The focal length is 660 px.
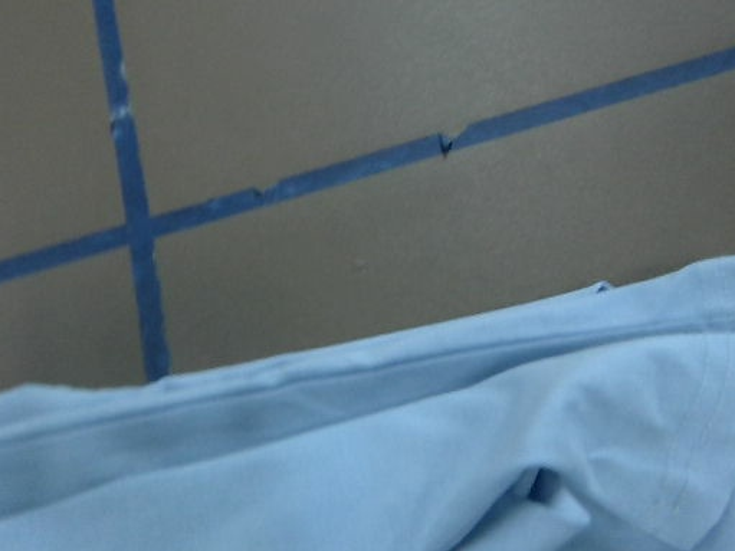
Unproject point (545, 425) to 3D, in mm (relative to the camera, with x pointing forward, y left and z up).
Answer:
(195, -52, -44)

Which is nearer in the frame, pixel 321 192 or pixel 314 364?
pixel 314 364

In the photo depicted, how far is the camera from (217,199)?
26.5cm

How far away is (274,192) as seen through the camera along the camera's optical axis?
0.863 ft

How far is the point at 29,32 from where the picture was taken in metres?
0.313

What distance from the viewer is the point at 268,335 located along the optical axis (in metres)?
0.240

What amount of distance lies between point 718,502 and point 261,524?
13.7 cm

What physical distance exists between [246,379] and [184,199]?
86 mm

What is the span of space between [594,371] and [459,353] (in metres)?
0.043

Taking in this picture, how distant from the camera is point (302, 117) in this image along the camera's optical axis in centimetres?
27.5

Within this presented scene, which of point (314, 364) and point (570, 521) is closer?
point (570, 521)

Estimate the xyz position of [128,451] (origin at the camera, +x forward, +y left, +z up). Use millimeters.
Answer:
(217, 77, -56)

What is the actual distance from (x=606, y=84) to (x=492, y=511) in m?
0.171

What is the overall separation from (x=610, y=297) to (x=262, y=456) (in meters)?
0.125

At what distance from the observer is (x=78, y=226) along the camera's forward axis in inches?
10.53

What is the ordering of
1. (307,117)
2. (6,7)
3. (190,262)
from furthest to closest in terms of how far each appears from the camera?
(6,7) → (307,117) → (190,262)

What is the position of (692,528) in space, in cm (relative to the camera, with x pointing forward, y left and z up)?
(19.2, -9.4, -7.4)

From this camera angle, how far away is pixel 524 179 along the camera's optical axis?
25.2 cm

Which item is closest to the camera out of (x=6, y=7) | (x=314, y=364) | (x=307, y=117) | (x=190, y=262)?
(x=314, y=364)

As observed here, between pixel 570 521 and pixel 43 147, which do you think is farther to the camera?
pixel 43 147

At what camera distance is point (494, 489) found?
196mm

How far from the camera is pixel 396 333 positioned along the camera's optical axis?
0.232 m

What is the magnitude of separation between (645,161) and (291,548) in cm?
18.5
